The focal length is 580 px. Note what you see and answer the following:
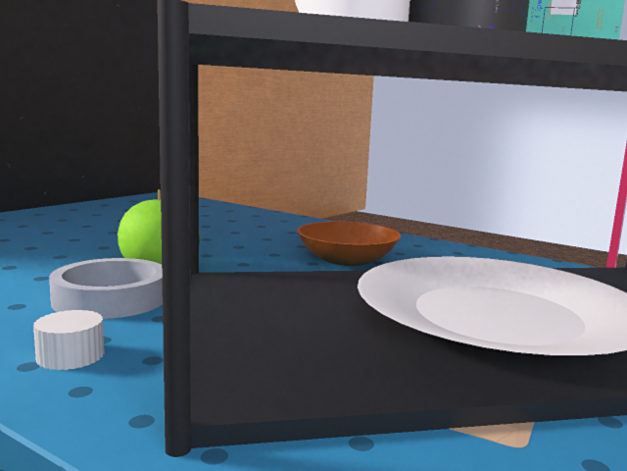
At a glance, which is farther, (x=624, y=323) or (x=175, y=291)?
(x=624, y=323)

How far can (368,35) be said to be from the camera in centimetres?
26.8

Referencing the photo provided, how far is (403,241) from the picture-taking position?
2.528 feet

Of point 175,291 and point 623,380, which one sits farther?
point 623,380

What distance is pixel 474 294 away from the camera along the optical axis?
0.511 metres

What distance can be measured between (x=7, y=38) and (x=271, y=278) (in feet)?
1.829

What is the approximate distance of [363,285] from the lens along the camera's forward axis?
478mm

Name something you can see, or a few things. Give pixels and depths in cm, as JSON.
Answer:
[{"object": "bowl", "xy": [348, 235], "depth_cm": 71.5}, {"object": "cap", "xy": [69, 340], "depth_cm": 37.8}, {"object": "plate", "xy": [509, 305], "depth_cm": 48.6}]

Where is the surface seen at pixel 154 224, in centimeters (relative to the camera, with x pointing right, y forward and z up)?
(-15.0, 55.3, 1.1)

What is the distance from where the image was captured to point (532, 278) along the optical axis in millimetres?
539

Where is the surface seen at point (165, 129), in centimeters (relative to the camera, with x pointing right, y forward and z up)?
(-6.5, 25.7, 4.7)

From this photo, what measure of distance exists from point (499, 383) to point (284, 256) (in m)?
0.357

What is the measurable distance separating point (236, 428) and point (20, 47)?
73.9 cm

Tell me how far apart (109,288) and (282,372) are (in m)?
0.182

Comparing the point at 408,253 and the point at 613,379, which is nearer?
the point at 613,379

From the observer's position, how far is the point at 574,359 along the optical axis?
1.291 ft

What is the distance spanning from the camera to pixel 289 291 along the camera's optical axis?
51.2cm

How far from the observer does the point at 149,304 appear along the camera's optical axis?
0.487 metres
